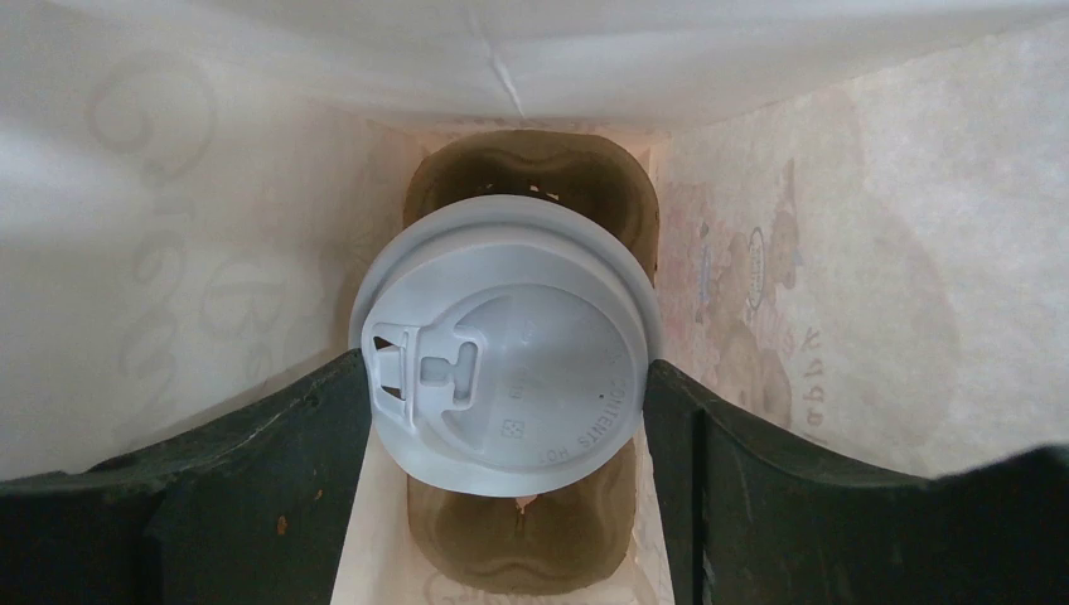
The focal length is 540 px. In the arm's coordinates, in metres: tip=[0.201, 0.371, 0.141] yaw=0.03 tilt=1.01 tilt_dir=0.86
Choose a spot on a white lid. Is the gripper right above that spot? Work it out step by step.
White lid: pixel (506, 320)
Where the gripper would land: (507, 364)
Error right in the image ≈ -0.010 m
Error up in the image ≈ 0.015 m
Image right, in the arm's axes = (cos(yaw), sin(yaw)) = (cos(0.03), sin(0.03)) = (1.000, 0.030)
Image up, in the arm's axes = (-sin(yaw), cos(yaw)) = (-0.030, 1.000)
Move = error right × image right + error up × image up = -0.010 × (1.000, 0.030) + 0.015 × (-0.030, 1.000) = (-0.010, 0.015) m
New position = tip + move = (0.201, 0.371) + (-0.010, 0.015) = (0.191, 0.386) m
Distance to move = √((-0.010)² + 0.015²) = 0.018 m
Lined up (within 0.02 m)? 0.018 < 0.02, so yes
